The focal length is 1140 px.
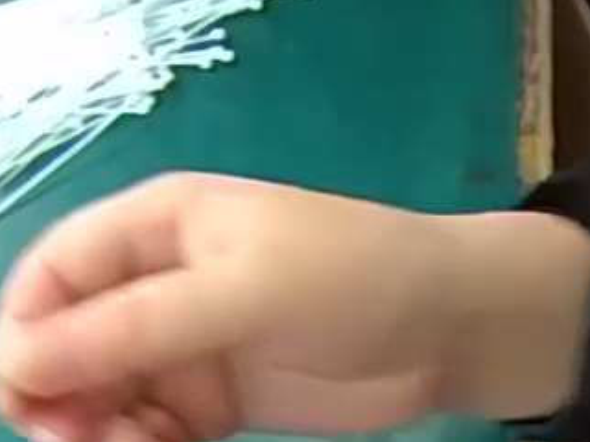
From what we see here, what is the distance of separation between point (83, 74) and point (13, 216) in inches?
2.73

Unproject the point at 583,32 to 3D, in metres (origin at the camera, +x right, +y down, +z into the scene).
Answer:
(0.307, -0.202, 1.213)

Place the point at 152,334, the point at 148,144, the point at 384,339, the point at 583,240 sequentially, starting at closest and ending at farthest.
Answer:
the point at 152,334 → the point at 384,339 → the point at 583,240 → the point at 148,144

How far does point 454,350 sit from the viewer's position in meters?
0.29

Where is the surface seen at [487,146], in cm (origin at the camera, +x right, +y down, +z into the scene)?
(7.5, -2.9, 44.5)

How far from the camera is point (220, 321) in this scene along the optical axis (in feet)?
0.84

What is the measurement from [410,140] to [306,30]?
82 millimetres

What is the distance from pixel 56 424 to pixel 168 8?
28.1 cm

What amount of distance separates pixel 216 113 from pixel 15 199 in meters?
0.09

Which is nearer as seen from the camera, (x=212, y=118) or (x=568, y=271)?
(x=568, y=271)

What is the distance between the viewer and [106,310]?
256 mm

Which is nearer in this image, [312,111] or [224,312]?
[224,312]

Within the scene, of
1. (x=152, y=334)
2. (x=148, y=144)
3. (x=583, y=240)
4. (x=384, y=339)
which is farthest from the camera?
(x=148, y=144)

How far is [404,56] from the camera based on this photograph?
1.606ft

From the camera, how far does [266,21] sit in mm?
497

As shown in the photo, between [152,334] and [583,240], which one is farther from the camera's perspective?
[583,240]

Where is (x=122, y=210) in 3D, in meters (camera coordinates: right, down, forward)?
(-0.044, -0.003, 0.286)

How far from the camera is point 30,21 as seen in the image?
484mm

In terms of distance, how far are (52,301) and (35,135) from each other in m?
0.21

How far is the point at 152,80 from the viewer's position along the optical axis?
47.3cm

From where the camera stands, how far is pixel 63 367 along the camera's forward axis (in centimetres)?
25.0

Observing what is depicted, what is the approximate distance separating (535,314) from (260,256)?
0.244 feet

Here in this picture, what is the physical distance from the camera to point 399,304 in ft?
0.91
